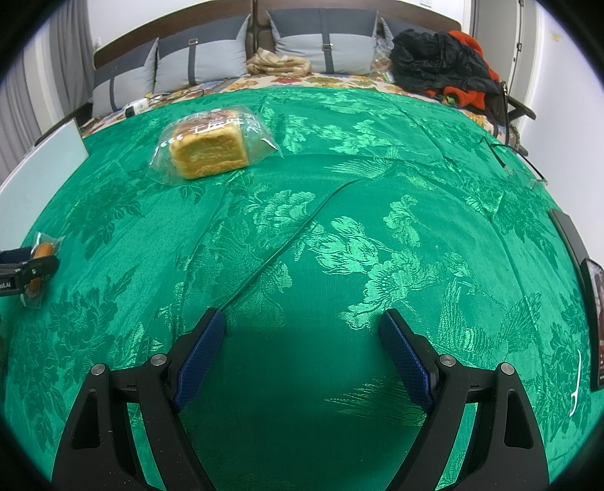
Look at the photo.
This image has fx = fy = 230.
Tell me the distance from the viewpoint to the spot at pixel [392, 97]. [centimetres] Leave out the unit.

41.1

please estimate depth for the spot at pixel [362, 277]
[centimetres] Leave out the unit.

13.6

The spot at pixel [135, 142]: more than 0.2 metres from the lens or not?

yes

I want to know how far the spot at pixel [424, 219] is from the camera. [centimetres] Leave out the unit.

16.5

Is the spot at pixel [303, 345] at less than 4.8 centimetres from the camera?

no

